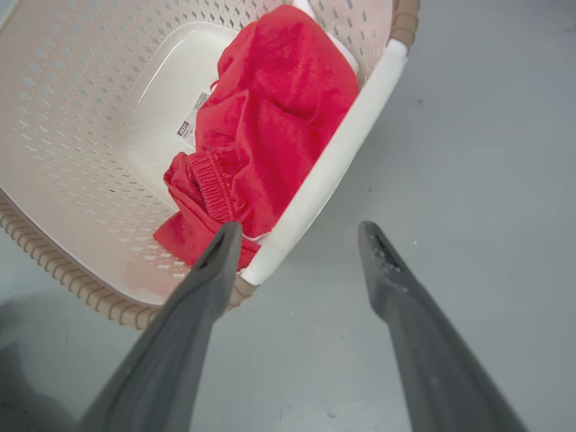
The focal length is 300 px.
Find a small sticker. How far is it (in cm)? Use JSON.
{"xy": [185, 134], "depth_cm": 32.0}
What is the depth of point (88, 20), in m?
0.29
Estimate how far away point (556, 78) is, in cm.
24.7
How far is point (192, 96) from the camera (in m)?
0.33
